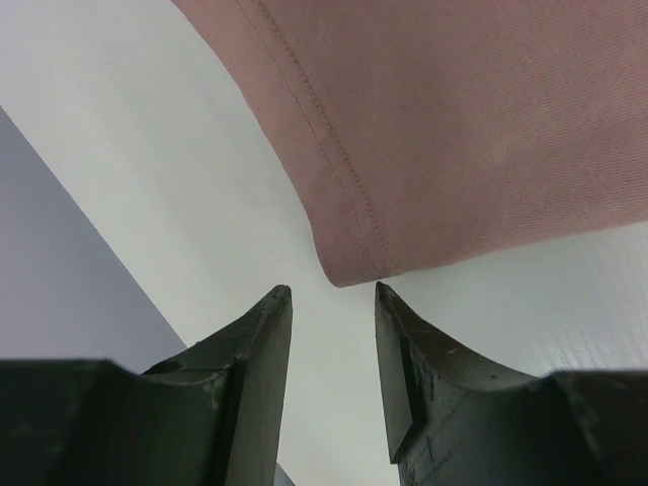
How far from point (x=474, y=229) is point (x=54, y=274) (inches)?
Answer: 12 inches.
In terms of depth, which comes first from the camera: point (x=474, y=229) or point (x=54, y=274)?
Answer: Point (x=474, y=229).
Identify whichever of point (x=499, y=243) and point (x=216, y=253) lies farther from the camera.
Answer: Point (x=216, y=253).
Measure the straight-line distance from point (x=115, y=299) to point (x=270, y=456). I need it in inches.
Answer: 11 inches.
